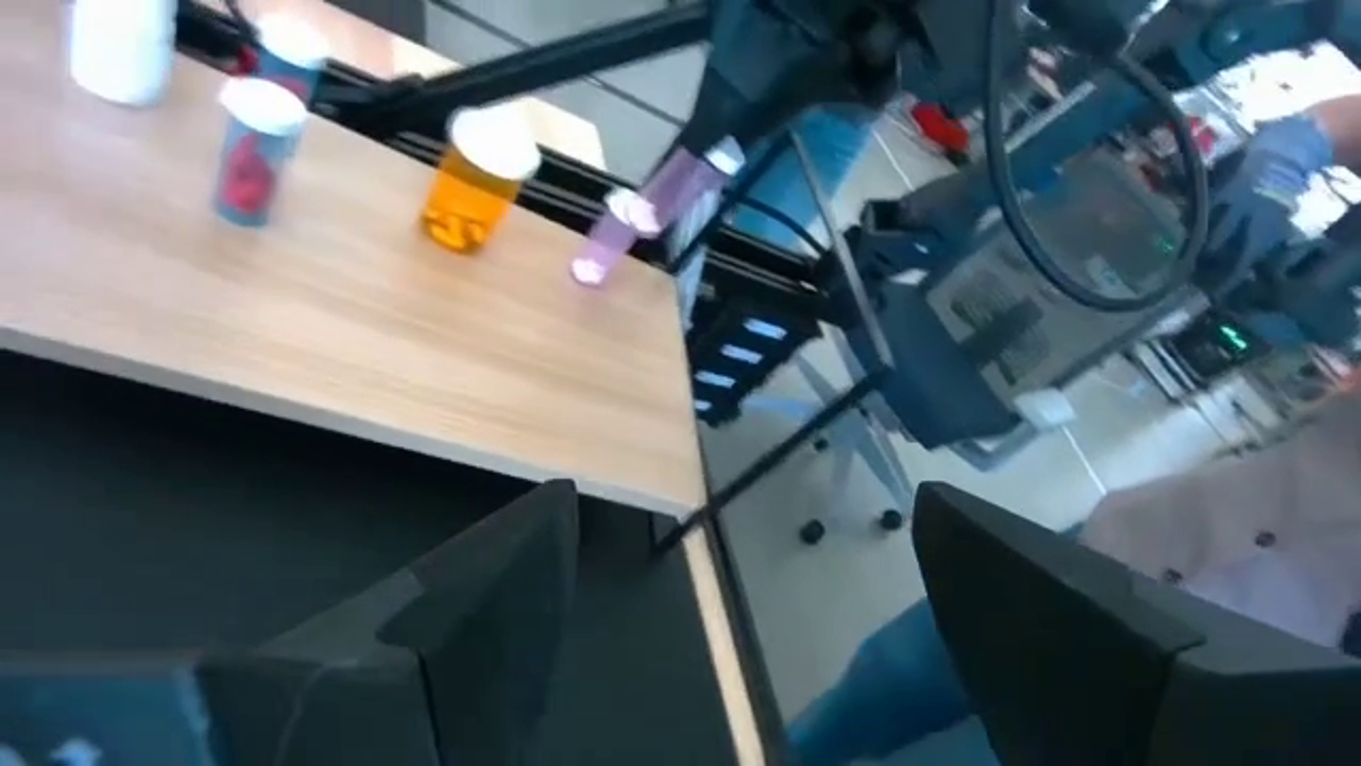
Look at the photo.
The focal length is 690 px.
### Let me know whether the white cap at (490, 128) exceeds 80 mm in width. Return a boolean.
False

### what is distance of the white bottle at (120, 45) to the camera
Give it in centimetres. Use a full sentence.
The white bottle at (120, 45) lies at roughly 29.6 cm from the camera.

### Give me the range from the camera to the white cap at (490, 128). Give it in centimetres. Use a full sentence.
The range from the camera to the white cap at (490, 128) is 35.7 cm.

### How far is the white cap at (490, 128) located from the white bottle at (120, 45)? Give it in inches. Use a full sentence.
Taking depth into account, the white cap at (490, 128) and the white bottle at (120, 45) are 6.2 in apart.

